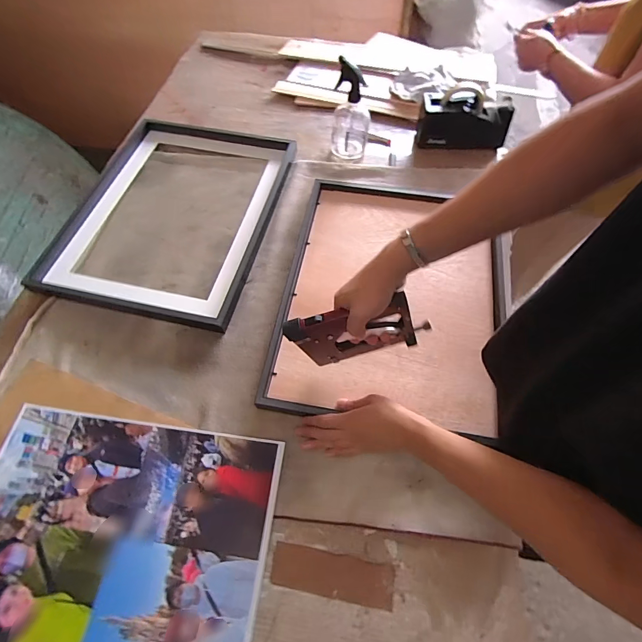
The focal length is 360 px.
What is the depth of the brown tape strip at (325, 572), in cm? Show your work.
Edges: (272, 562), (393, 589)
Actual span ≈ 16.4 cm
Span in the image = √((393 - 272)² + (589 - 562)²) = 124 px
Distance from the camera = focal length × actual span / span in the image = 360 × 16.4 / 124 = 47.6 cm
